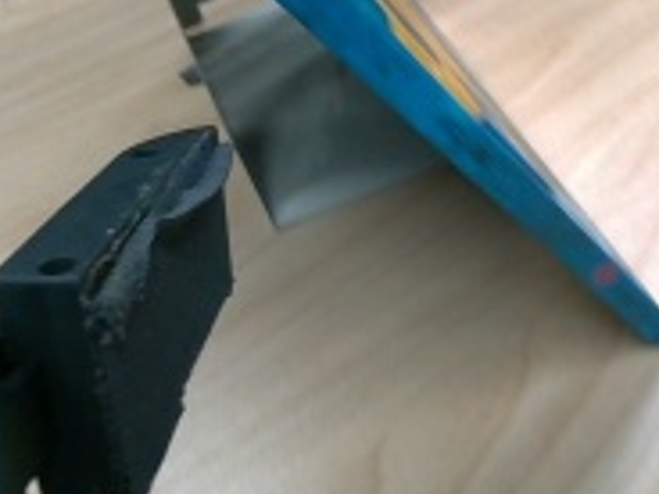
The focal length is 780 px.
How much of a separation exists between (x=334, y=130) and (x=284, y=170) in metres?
0.026

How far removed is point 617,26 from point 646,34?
1.3 centimetres

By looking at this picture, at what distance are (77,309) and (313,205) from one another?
0.664 feet

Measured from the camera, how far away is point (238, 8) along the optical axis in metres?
0.373

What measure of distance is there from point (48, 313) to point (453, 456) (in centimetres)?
14.9

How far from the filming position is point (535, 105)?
11.32 inches

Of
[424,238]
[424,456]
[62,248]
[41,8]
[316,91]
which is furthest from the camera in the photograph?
[41,8]

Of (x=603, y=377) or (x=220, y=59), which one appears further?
(x=220, y=59)

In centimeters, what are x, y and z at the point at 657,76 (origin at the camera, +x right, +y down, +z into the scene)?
(12.7, -6.6, 28.4)

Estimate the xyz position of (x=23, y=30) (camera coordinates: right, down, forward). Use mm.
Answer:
(-149, -108, 400)

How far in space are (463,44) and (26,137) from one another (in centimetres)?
18.6

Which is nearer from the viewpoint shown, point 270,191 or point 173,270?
point 173,270

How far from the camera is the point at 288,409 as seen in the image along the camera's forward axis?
22.4 cm

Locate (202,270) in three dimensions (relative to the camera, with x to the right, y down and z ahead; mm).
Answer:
(-15, 3, 97)

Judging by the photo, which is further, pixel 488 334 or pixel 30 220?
pixel 30 220

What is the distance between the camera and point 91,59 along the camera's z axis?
0.371m

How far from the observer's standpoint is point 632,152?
0.856 ft

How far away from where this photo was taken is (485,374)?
0.217m

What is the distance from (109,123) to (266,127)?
7.1 centimetres

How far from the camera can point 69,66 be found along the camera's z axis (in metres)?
0.370

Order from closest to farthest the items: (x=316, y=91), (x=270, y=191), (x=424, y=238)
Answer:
(x=424, y=238)
(x=270, y=191)
(x=316, y=91)

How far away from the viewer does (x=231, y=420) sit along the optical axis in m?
0.226

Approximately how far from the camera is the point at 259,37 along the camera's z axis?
35.2 cm
